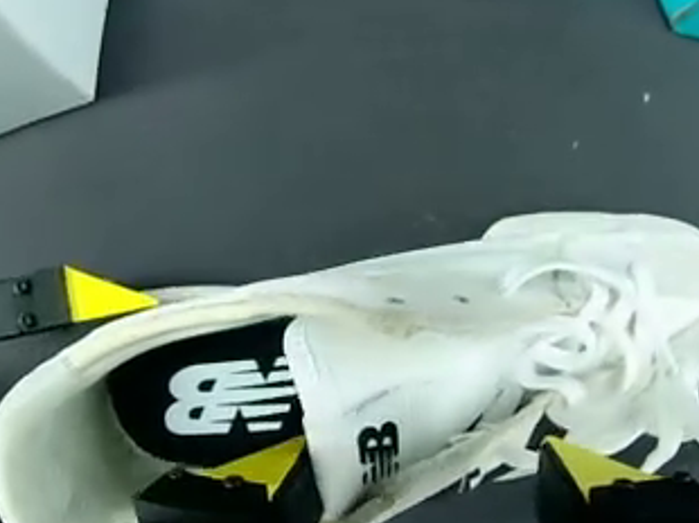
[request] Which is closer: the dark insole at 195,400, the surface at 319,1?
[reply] dark insole at 195,400
